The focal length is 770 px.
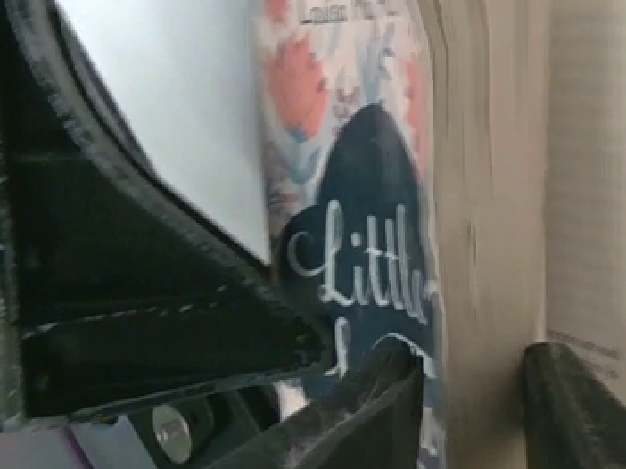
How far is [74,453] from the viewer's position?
1.553 feet

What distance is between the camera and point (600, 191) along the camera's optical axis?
6.16 inches

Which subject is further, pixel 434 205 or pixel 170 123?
pixel 170 123

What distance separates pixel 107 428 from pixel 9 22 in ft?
1.008

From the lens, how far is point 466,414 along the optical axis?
136 millimetres

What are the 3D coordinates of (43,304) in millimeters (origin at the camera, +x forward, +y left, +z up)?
(200, 62, -17)

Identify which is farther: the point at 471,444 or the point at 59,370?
the point at 59,370

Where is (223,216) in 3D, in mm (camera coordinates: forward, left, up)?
(332, 34, 7)

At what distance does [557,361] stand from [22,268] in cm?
13.0

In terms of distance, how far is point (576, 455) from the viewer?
0.082 m

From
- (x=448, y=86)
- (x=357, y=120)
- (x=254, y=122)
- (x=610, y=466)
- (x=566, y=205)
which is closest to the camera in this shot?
(x=610, y=466)

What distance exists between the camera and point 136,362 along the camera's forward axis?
8.12 inches

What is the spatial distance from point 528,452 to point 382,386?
0.042 meters

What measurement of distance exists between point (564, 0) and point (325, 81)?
6.7 cm

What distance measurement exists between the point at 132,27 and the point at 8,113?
0.575 feet

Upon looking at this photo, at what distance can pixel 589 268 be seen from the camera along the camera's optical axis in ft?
0.528

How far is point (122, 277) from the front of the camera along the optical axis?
0.665ft

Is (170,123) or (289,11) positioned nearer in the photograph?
(289,11)

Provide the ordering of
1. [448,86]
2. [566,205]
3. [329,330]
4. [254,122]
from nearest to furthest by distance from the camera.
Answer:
[448,86] < [566,205] < [329,330] < [254,122]

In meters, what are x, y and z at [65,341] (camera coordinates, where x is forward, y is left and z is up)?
(0.203, 0.058, -0.026)

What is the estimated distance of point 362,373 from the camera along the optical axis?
0.119 meters

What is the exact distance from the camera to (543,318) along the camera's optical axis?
0.462ft

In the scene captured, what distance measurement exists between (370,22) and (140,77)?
195mm
